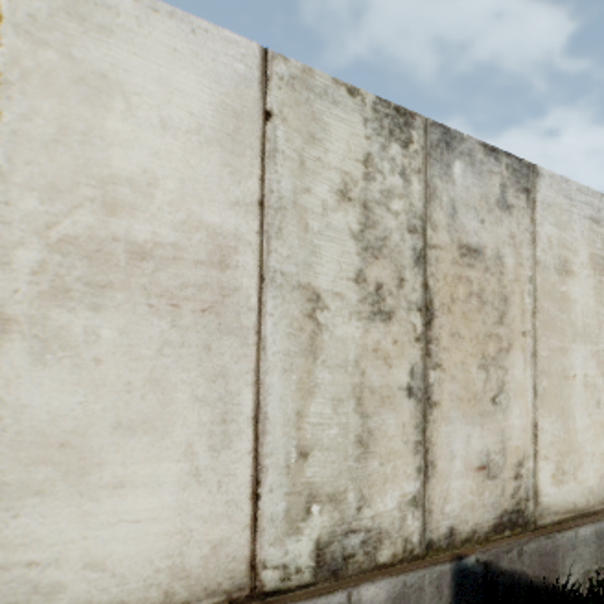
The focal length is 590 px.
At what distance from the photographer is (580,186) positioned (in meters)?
5.08

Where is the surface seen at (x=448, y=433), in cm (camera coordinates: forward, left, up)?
(388, -101, -90)

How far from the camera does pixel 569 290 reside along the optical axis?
4.85 meters

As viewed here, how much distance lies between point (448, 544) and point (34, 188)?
314cm

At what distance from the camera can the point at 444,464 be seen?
383cm

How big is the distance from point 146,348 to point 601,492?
4.18 m

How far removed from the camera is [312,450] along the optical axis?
329 cm

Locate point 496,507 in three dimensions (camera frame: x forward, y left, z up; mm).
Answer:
(4068, -1428, -1510)

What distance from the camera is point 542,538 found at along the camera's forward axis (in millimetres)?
4267

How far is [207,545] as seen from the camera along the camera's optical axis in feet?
9.56

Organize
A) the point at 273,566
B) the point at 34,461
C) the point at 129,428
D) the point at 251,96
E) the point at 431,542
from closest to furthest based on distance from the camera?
the point at 34,461
the point at 129,428
the point at 273,566
the point at 251,96
the point at 431,542

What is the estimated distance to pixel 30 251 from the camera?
2682 millimetres

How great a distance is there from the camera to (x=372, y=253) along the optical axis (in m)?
3.68

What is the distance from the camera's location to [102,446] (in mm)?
2727

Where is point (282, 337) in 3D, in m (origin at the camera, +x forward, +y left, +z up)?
(3.27, 0.09, -0.20)

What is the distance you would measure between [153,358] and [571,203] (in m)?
3.87

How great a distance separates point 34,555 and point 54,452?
42cm

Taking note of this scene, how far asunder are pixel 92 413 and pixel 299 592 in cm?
146

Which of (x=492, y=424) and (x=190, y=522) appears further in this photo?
(x=492, y=424)

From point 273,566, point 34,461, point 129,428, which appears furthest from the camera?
point 273,566

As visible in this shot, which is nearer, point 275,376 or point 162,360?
point 162,360

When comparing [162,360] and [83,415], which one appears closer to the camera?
[83,415]

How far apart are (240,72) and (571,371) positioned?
11.4 feet
